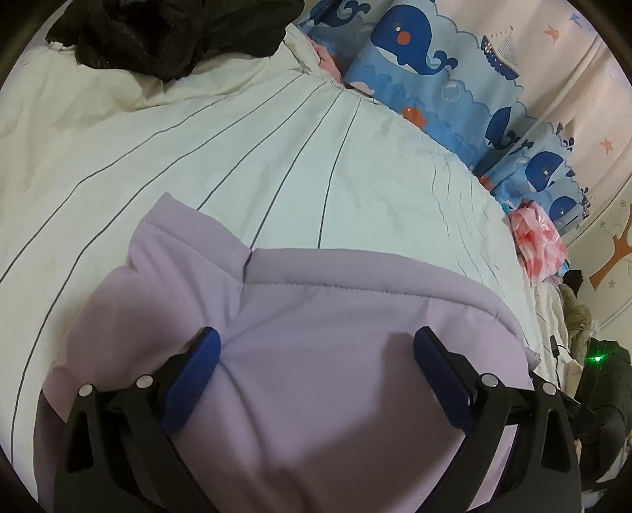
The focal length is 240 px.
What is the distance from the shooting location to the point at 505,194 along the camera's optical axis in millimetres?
694

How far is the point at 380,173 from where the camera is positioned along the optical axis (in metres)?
0.380

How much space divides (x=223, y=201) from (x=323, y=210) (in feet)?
0.350

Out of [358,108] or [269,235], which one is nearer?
[269,235]

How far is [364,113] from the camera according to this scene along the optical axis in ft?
1.607

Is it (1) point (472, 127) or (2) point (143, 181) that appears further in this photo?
(1) point (472, 127)

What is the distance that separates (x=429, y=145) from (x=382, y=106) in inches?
7.44

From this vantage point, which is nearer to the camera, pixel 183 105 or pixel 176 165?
pixel 176 165

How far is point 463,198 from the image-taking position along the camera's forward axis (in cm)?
53.3

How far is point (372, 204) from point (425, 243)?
0.097 metres

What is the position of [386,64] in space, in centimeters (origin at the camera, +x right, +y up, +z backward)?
(21.4, 61.8, -54.0)

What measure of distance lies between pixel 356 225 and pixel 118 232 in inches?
9.26

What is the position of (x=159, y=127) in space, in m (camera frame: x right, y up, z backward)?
(-0.186, 0.160, -0.206)

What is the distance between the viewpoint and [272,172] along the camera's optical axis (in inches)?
9.89

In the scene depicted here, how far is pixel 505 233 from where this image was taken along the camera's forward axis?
22.58 inches

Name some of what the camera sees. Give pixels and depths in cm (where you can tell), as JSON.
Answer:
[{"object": "white striped bedspread", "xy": [276, 166], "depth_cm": 26.2}, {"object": "lilac padded garment", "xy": [300, 355]}, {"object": "crumpled black garment", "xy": [166, 31]}]

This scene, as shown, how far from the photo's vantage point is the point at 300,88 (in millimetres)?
416

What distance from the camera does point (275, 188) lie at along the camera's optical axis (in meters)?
0.238
